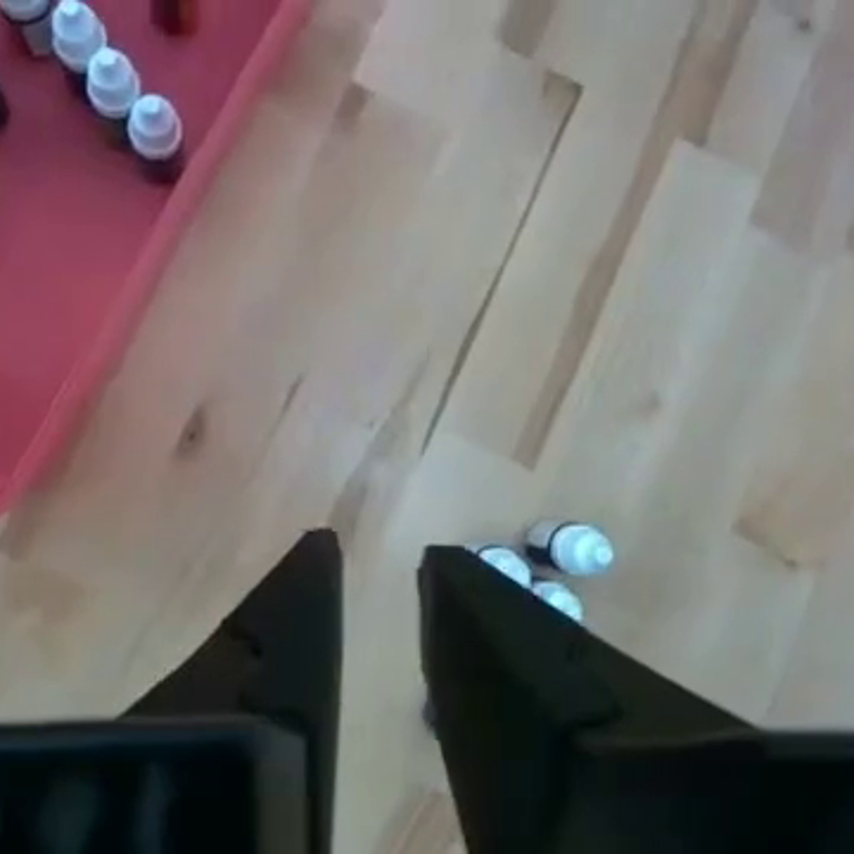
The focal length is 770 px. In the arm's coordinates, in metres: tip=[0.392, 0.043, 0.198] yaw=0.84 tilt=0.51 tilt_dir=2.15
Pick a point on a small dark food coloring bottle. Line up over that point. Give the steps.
Small dark food coloring bottle: at (157, 145)
Spot straight below the gripper: (280, 555)
Gap right in the image ~ -0.046 m
Gap up in the image ~ 0.138 m
Image right, in the arm's axes = (cos(yaw), sin(yaw)) = (cos(0.84), sin(0.84)) = (0.667, 0.745)
Image up, in the arm's axes = (-sin(yaw), cos(yaw)) = (-0.745, 0.667)
Move = gap right * image right + gap up * image up = -0.046 * (0.667, 0.745) + 0.138 * (-0.745, 0.667) = (-0.133, 0.058) m
New position = tip + move = (0.392, 0.043) + (-0.133, 0.058) = (0.259, 0.101) m
Distance to move = sqrt((-0.133)**2 + 0.058**2) = 0.145 m
Lined up already (within 0.02 m)? 0.145 >= 0.02, so no
